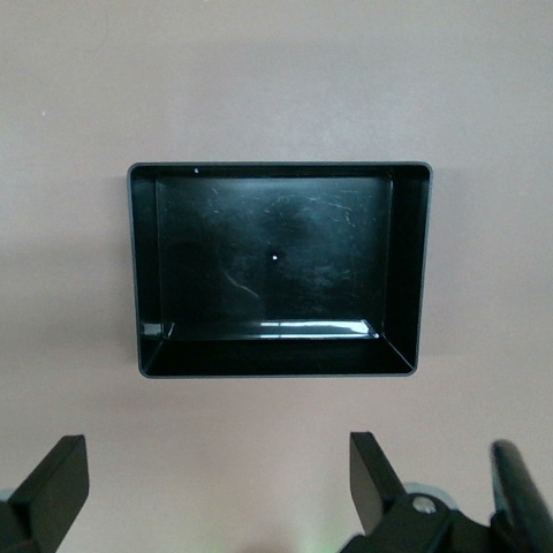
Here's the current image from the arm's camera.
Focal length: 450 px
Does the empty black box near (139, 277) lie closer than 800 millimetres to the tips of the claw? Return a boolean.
true
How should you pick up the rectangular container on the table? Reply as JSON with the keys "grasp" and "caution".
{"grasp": "pinch one of the side walls at the rim, with one finger inside and one outside", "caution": "grip firmly enough that the smooth plastic doesn't slip, and lift slowly to limit tilting"}
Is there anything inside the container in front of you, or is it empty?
It looks empty
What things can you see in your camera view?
I can see a black rectangular tray on a pale, plain surface, with parts of my dark gripper at the bottom edge.
